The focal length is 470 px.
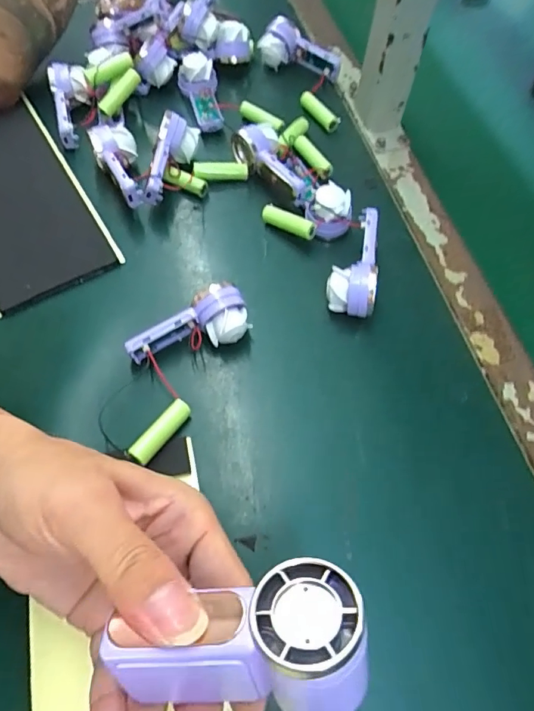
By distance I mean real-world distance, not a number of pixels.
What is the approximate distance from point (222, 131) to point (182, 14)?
0.420ft

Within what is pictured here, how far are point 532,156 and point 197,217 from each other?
46.5cm

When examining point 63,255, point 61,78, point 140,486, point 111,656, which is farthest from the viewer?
point 63,255

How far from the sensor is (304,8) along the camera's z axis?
2.011 ft

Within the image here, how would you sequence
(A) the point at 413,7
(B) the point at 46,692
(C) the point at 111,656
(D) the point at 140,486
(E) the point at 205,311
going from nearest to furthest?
(C) the point at 111,656
(D) the point at 140,486
(B) the point at 46,692
(E) the point at 205,311
(A) the point at 413,7

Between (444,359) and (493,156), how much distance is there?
42.0 centimetres

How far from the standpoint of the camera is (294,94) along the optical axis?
1.695 feet

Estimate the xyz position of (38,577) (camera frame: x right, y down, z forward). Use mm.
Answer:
(-103, 100, 211)

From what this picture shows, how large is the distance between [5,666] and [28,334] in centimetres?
22.1

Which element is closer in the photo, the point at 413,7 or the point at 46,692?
the point at 46,692

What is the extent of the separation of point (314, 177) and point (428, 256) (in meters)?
0.125

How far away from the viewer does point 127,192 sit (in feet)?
1.299

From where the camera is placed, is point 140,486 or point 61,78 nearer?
point 140,486

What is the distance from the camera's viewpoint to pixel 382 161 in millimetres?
463

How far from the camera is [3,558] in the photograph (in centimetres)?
20.7

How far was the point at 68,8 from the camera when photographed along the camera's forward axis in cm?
47.6

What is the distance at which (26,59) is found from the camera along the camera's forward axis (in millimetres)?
462

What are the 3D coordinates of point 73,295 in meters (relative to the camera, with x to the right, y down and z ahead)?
(-0.158, -0.049, 0.381)

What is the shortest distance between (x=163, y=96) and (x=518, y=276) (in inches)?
20.12

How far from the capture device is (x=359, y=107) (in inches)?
19.34

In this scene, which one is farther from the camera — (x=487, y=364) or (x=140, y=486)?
(x=487, y=364)

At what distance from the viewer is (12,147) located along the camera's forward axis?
0.476 metres

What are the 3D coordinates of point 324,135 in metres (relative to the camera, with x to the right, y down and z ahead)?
(0.059, -0.226, 0.479)
